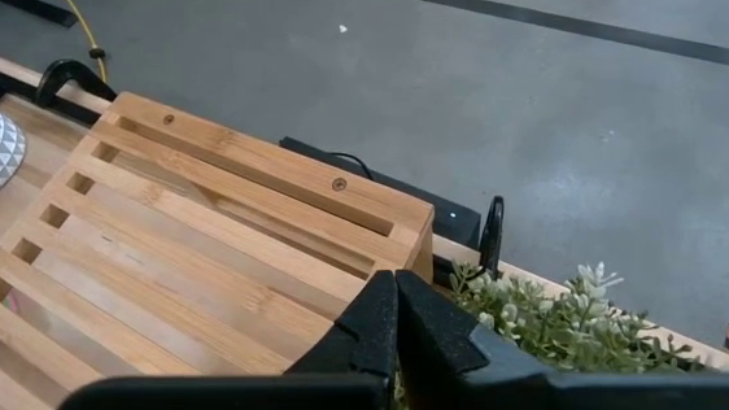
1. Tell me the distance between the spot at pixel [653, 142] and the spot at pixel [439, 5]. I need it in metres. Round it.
1.0 m
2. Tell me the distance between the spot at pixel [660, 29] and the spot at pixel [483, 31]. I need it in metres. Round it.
0.6 m
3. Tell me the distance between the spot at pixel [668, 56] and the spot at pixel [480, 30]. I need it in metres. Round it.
0.6 m
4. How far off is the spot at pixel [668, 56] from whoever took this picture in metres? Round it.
1.5 m
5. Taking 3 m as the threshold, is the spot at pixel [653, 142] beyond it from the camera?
no
